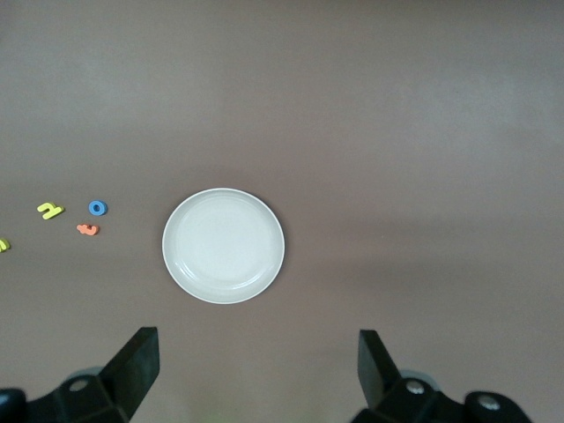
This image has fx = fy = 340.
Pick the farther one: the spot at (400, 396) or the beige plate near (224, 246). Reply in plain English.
The beige plate near (224, 246) lies farther out.
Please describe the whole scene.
A round white plate sits on a plain greyish-brown surface. To its left are a few small colourful pieces that look like toy letters, in yellow, blue and orange. Two black gripper fingers reach in from the bottom edge.
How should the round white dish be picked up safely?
Grip it gently by the rim and keep it level so it doesn't slip or chip.
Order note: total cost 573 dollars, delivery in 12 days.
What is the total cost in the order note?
573 dollars
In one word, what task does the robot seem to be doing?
Sorting
